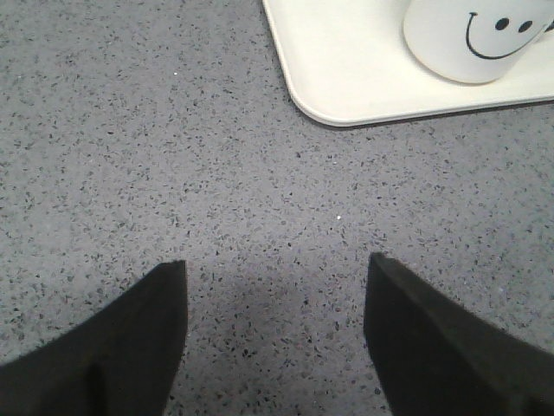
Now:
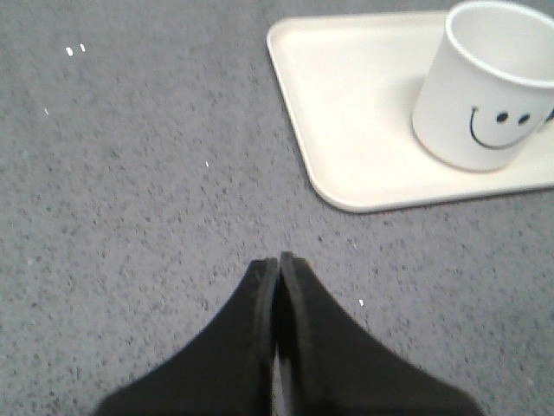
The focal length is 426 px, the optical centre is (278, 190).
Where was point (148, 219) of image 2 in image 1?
[111, 133]
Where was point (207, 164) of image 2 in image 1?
[175, 73]
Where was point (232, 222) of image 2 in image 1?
[204, 136]
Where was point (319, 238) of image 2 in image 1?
[298, 154]
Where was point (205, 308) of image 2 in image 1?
[176, 225]
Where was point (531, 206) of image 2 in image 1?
[520, 120]
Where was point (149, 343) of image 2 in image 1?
[117, 259]
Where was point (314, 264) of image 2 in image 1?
[291, 181]
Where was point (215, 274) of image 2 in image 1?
[187, 190]
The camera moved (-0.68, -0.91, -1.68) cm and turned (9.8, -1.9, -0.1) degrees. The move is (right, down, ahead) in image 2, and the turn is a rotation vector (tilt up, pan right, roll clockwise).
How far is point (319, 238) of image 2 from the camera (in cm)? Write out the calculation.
Same point in image 1: (298, 154)
Lens distortion: small
With the camera's turn undone = (298, 154) rotated by (-9.8, 1.9, 0.1) degrees = (312, 227)
Parallax in y = 227 - 238 = -11 px
Pixels from centre = 227 - 190 = 37 px
Depth = (focal length × move down - pixels from centre × move ahead) / parallax = (426 × (-0.91) - 37 × (-1.68)) / (-11) = (-387.66 - (-62.16)) / (-11) = -325.5 / (-11) = 29.6 cm
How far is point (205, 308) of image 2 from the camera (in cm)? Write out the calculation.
Same point in image 1: (176, 225)
Lens distortion: small
With the camera's turn undone = (176, 225) rotated by (-9.8, 1.9, 0.1) degrees = (188, 299)
Parallax in x = 188 - 205 = -17 px
Pixels from centre = 188 - 278 = -90 px
Depth = (focal length × move right - pixels from centre × move ahead) / parallax = (426 × (-0.68) - (-90) × (-1.68)) / (-17) = (-289.68 - 151.2) / (-17) = -440.88 / (-17) = 25.9 cm
